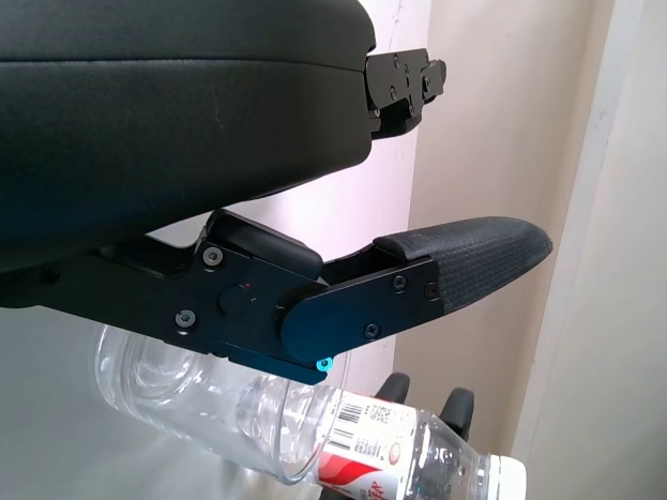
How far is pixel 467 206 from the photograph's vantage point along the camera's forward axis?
0.62 meters

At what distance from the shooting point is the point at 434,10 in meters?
0.55

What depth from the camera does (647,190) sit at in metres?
0.54

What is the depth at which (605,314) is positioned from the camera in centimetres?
60.5

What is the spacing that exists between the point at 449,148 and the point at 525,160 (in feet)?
0.34

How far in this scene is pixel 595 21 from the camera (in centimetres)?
48.4

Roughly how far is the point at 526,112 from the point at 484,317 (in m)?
0.31

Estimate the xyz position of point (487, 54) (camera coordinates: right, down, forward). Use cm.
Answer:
(20.6, -26.2, 55.7)

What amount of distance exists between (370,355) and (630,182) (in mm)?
406

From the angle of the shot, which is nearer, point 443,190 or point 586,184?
point 586,184

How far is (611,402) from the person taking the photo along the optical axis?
63.7 cm

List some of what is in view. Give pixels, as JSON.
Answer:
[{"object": "cup", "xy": [195, 389]}, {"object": "bottle", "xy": [420, 457]}]

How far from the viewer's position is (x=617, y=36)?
1.344ft

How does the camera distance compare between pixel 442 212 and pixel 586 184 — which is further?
pixel 442 212

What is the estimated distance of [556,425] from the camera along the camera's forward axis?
666 mm

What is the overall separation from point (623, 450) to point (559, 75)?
573 mm

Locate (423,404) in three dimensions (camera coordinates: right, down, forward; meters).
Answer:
(0.155, 0.266, 0.726)
